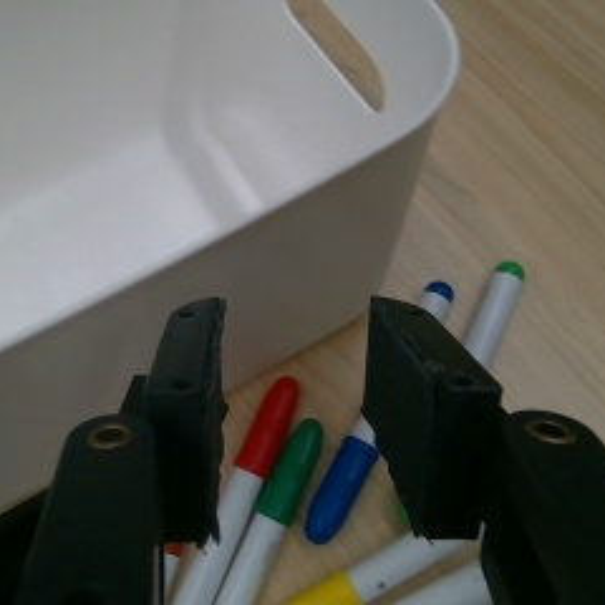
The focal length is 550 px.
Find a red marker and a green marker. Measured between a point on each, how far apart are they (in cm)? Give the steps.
Red marker: at (258, 455), depth ≈ 24.2 cm
Green marker: at (283, 487), depth ≈ 23.6 cm
Offset across the image ≈ 1.7 cm
Depth offset = 24.2 - 23.6 = 0.6 cm
Straight-line distance = sqrt(offset across the image^2 + depth offset^2) = sqrt(1.7^2 + 0.6^2) = 1.8 cm
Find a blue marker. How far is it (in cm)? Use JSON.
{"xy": [354, 460], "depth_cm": 23.5}
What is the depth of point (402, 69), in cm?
18.2
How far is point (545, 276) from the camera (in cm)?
27.4
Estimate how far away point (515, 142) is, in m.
0.307
